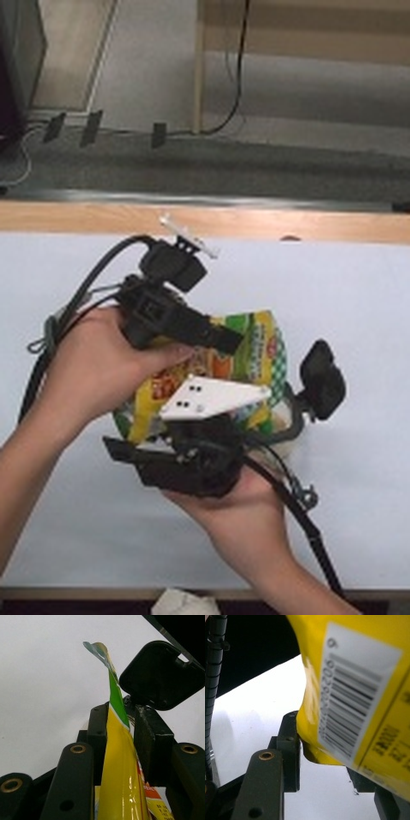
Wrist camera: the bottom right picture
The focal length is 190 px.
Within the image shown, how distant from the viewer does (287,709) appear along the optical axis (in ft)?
0.985

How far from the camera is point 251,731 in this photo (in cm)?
28.7

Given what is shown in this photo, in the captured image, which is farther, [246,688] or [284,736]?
[246,688]

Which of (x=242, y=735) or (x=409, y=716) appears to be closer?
(x=409, y=716)

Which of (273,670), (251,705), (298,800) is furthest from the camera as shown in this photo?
(273,670)

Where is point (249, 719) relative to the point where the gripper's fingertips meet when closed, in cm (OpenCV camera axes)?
(-10.4, -0.5, 19.4)

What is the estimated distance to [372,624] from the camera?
46mm

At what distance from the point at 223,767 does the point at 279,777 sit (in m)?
0.222

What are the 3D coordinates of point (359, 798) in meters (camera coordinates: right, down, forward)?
(0.052, 0.080, 0.183)

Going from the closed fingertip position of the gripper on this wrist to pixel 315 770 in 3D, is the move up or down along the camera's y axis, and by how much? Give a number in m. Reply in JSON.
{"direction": "down", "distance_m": 0.054}

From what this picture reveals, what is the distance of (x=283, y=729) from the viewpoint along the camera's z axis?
0.097 meters

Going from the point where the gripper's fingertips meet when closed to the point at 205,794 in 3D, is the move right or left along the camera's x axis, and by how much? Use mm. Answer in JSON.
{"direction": "left", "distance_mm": 43}

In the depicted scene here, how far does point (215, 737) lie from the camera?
299 millimetres

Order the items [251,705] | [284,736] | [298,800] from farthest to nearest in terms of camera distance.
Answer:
[251,705] → [298,800] → [284,736]

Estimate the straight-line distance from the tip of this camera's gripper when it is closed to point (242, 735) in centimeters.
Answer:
20.5

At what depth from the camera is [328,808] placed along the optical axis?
185 millimetres

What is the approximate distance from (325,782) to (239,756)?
129mm

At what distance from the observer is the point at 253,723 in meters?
0.297

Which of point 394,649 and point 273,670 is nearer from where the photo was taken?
point 394,649

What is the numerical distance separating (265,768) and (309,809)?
0.142 m

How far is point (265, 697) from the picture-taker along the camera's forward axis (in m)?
0.336

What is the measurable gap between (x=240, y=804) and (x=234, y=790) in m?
0.022

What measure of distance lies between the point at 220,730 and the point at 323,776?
19.5 cm

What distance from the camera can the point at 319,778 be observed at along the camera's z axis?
0.209 m

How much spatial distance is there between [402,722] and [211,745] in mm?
307

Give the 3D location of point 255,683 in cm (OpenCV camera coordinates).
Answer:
(-10.7, -6.9, 37.5)

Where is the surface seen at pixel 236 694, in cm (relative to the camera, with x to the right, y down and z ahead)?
(-14.2, -4.7, 36.8)
